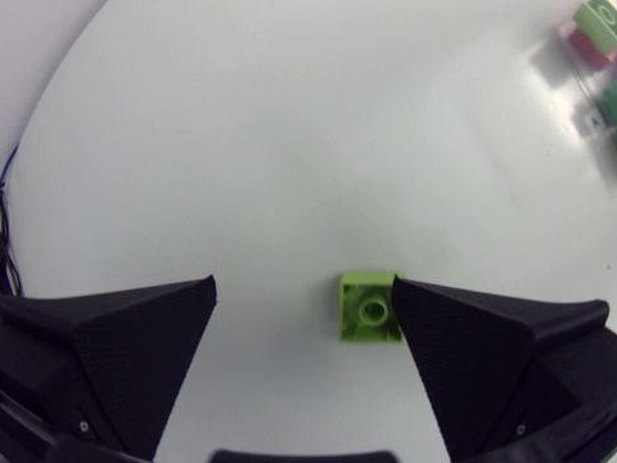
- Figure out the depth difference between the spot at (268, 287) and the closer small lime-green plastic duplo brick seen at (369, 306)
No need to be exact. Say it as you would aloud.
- twenty-nine millimetres
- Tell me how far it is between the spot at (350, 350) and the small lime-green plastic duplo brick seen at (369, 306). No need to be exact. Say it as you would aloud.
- forty millimetres
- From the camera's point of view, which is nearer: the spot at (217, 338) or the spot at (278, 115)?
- the spot at (278, 115)
